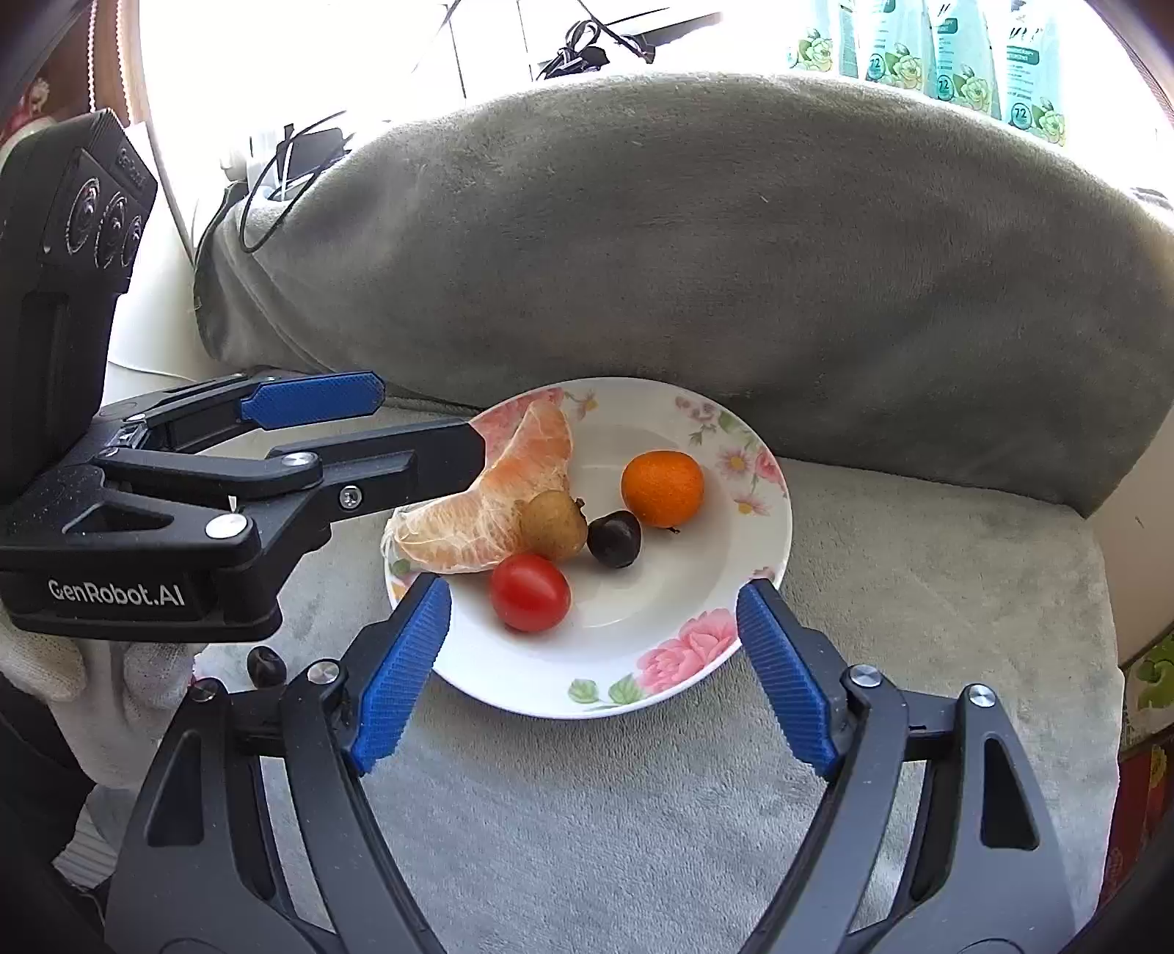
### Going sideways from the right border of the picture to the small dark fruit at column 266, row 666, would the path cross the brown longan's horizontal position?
Yes

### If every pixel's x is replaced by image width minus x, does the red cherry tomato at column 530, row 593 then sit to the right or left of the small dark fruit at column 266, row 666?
Left

